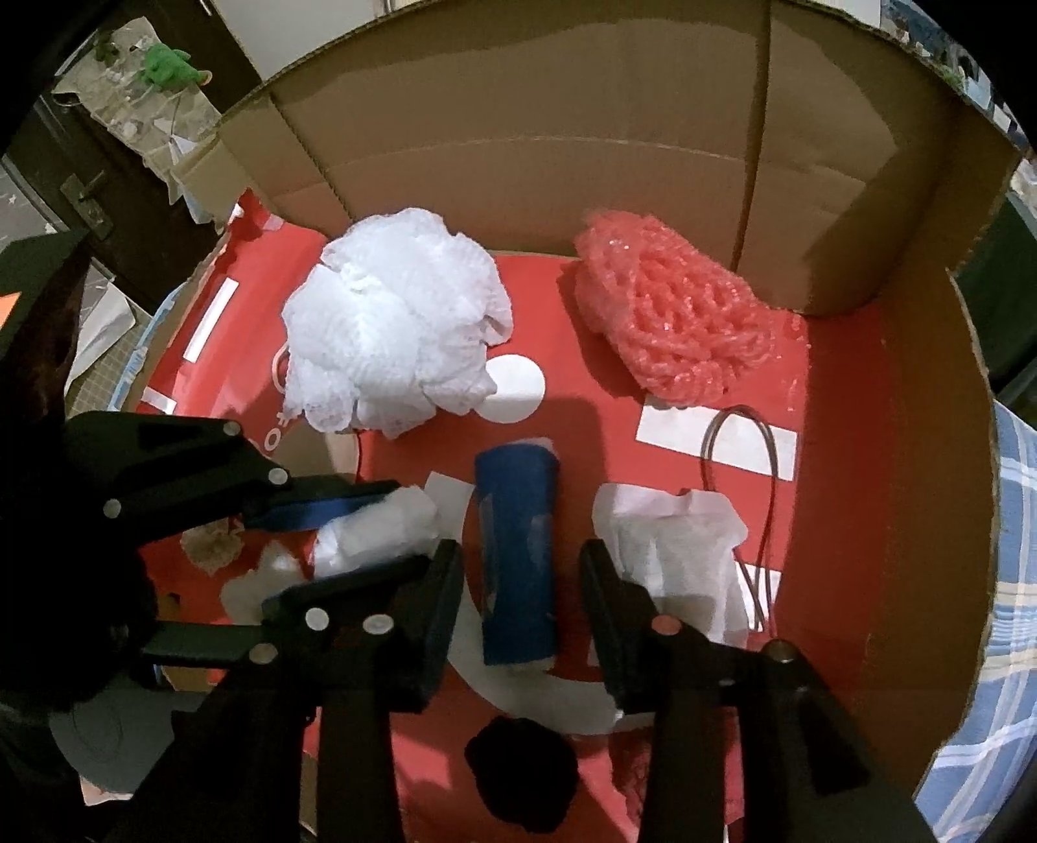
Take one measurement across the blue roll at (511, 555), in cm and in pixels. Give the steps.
Physical span ≈ 2.2 cm
Opposite edges: (482, 555), (551, 555)
Apparent span = 551 - 482 = 69 px
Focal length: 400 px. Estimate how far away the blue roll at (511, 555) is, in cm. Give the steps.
Distance from the camera = focal length · physical span / apparent span = 400 · 2.2 / 69 = 12.8 cm
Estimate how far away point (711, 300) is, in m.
0.107
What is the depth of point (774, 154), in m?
0.084
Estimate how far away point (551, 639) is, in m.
0.113
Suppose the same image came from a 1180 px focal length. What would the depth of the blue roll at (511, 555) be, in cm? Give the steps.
Distance from the camera = focal length · physical span / apparent span = 1180 · 2.2 / 69 = 37.6 cm
